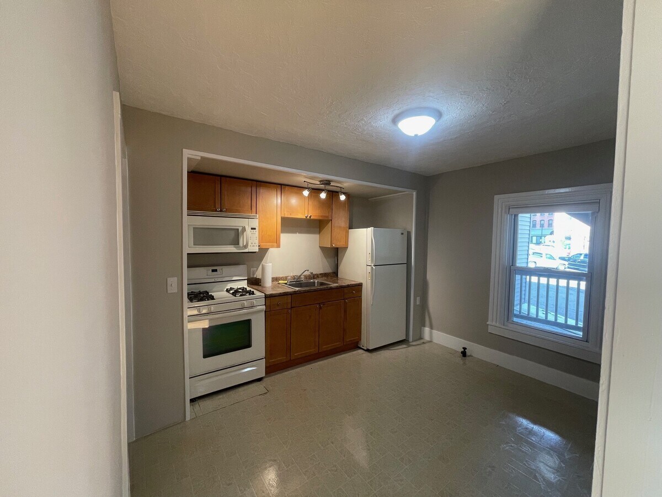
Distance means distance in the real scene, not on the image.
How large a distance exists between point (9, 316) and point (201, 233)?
8.89 ft

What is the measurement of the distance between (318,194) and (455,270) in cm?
216

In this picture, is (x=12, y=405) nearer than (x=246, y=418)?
Yes

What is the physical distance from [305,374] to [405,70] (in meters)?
2.93

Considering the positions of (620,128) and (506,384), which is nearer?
(620,128)

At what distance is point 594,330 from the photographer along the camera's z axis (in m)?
2.60

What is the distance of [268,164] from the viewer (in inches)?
100

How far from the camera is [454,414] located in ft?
7.76

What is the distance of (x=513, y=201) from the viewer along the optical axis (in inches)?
123

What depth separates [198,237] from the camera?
273cm

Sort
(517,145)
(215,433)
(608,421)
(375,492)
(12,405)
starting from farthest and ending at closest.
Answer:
(517,145) → (215,433) → (375,492) → (608,421) → (12,405)

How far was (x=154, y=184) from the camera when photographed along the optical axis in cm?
206

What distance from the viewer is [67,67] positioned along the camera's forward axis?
476mm

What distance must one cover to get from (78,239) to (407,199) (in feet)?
12.7

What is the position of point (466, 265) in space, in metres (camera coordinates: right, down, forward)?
(1.81, 0.22, 3.58)

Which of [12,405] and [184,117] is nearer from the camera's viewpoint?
[12,405]

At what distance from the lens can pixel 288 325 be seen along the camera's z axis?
10.1 feet

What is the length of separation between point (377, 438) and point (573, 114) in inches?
112

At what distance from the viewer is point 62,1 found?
1.49ft

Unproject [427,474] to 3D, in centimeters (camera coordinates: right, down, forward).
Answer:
(64, 149, 177)

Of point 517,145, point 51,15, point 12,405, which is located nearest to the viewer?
point 12,405

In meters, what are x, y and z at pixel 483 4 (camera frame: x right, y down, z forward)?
(0.62, -0.99, 1.09)

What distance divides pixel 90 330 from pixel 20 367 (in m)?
0.45
